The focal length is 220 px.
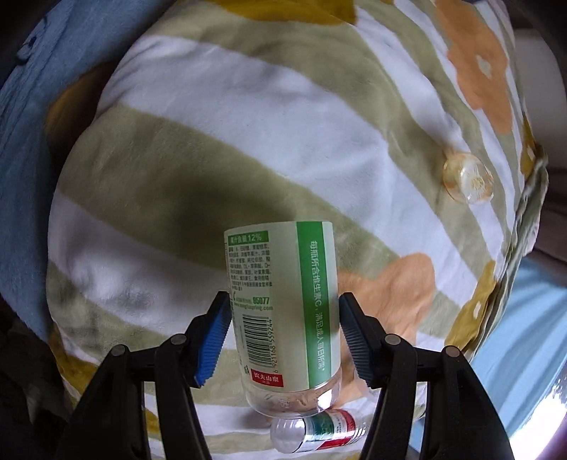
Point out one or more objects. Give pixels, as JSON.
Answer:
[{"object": "small bottle", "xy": [319, 430]}]

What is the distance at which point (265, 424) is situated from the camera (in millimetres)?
198

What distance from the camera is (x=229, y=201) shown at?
126 mm

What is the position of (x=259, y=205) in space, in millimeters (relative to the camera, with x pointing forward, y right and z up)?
(134, -15, 22)

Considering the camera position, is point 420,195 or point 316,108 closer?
point 316,108

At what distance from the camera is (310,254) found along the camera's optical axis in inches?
3.65

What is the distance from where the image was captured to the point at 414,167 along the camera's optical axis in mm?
179

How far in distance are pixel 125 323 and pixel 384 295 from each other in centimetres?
23.9

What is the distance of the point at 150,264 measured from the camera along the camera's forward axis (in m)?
0.119

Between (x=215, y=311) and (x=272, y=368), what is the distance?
3.9 centimetres

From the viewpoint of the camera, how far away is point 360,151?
0.462ft

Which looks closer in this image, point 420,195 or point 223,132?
point 223,132

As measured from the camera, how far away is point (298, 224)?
92 millimetres

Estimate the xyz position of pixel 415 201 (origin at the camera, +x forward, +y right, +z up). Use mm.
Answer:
(187, 133, 40)

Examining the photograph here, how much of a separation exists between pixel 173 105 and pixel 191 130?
22 millimetres

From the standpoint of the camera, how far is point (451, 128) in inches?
7.40

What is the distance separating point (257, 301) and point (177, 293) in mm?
70

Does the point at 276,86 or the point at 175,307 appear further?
the point at 175,307
